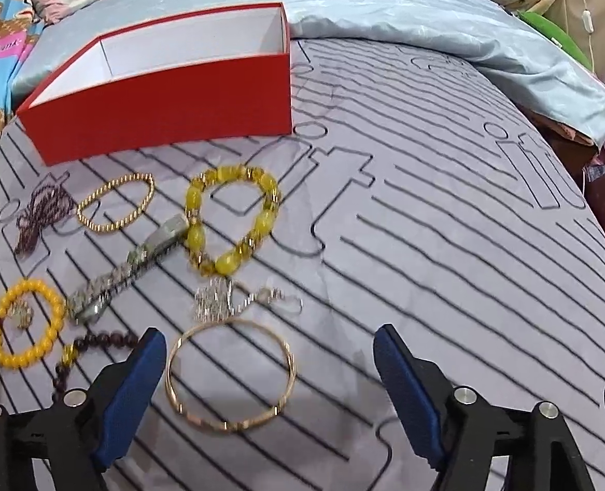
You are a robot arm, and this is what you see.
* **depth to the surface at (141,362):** 8.5 cm
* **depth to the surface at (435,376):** 8.4 cm
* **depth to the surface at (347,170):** 21.1 cm
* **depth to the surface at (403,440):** 12.0 cm
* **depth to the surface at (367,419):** 12.6 cm
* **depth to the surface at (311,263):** 17.1 cm
